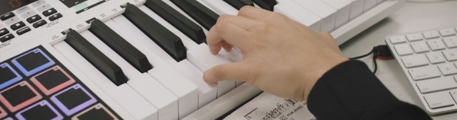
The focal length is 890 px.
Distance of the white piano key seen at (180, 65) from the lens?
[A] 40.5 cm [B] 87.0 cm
[B] 87.0 cm
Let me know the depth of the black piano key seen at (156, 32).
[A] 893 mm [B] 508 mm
[A] 893 mm
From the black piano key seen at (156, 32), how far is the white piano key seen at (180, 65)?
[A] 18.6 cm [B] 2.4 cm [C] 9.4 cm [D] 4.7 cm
[D] 4.7 cm
